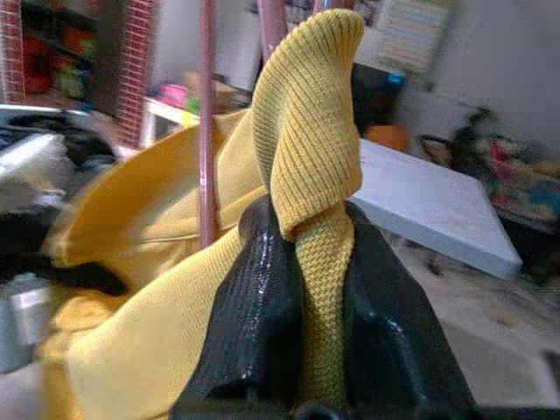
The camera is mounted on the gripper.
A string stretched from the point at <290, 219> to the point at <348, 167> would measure 1.5 cm.
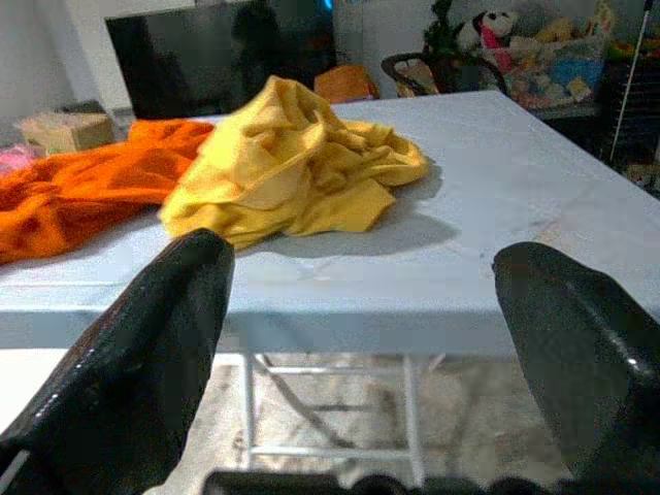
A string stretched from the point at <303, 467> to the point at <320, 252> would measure 77.3 cm.
